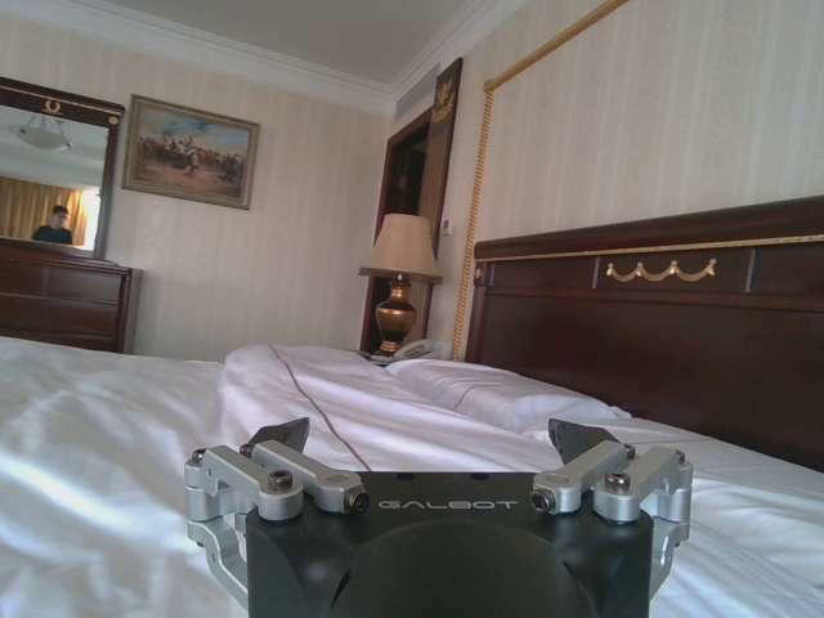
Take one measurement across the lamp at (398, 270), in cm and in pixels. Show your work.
True size ≈ 58.0 cm
Edges: (388, 215), (410, 328)
Size in the image = √((410 - 388)² + (328 - 215)²) = 115 px
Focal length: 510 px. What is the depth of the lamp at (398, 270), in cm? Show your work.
Depth = focal length · true size / size in the image = 510 · 58.0 / 115 = 257.2 cm
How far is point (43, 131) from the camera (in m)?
3.009
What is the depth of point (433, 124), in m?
2.962
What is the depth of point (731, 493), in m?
0.696
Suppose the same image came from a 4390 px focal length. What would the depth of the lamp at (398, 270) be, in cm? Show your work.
Depth = focal length · true size / size in the image = 4390 · 58.0 / 115 = 2214.1 cm
